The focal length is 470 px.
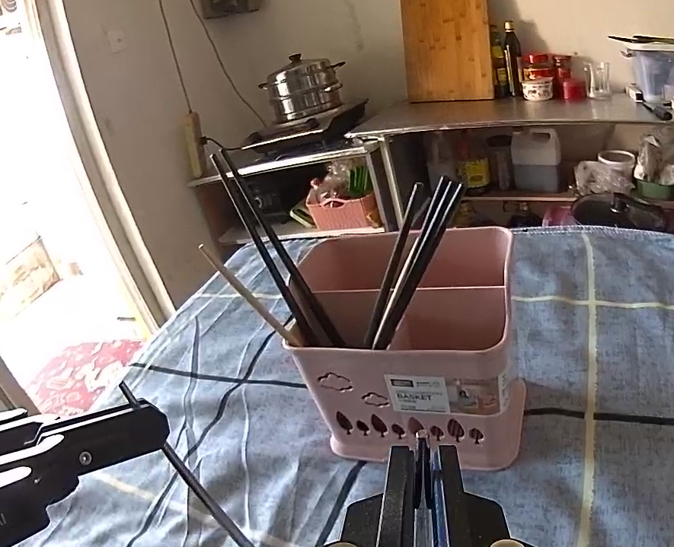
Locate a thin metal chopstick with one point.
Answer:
[215,510]

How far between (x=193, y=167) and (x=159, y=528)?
146.4 centimetres

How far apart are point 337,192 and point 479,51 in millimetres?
662

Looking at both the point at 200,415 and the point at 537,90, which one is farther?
the point at 537,90

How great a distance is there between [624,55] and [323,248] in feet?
4.627

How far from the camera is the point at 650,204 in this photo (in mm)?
1144

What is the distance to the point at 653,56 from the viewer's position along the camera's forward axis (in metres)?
0.998

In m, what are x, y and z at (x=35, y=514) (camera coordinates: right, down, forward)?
(-0.097, 0.067, 0.108)

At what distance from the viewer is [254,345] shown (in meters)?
0.506

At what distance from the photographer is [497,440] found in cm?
28.3

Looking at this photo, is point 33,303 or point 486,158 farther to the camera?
point 33,303

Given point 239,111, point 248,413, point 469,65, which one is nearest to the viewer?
point 248,413

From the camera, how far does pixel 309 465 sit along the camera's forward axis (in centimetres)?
33.8

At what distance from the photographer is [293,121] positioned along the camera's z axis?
1.474m

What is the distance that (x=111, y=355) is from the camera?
6.911 ft

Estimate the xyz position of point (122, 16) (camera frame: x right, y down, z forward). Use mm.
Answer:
(-750, -883, 1294)

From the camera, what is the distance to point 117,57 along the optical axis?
1.313m

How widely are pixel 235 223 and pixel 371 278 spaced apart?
4.939 feet
